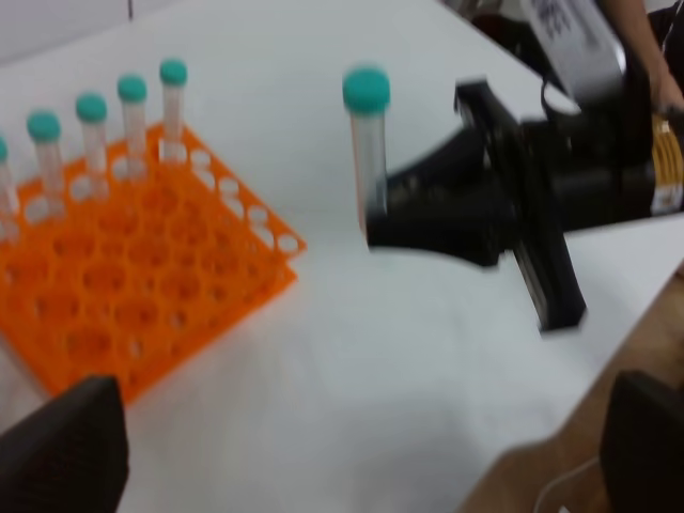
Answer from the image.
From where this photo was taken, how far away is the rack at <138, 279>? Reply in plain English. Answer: The distance between the lens and the rack at <138, 279> is 0.471 meters.
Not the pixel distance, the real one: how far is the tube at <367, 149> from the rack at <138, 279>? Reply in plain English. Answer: From the tube at <367, 149> to the rack at <138, 279> it is 0.247 meters.
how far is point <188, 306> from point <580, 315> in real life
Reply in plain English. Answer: Between point <580, 315> and point <188, 306>, the distance is 0.275 meters.
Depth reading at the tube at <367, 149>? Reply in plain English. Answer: Measured from the camera, the tube at <367, 149> is 0.294 meters away.
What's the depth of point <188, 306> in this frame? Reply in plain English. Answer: Looking through the camera, point <188, 306> is about 0.470 meters away.
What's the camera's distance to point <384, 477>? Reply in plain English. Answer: The range from the camera to point <384, 477> is 0.474 meters.
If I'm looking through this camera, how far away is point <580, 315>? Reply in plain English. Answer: The camera sees point <580, 315> at a depth of 0.315 meters.
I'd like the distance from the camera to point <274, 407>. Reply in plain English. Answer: The distance from the camera to point <274, 407> is 0.487 meters.
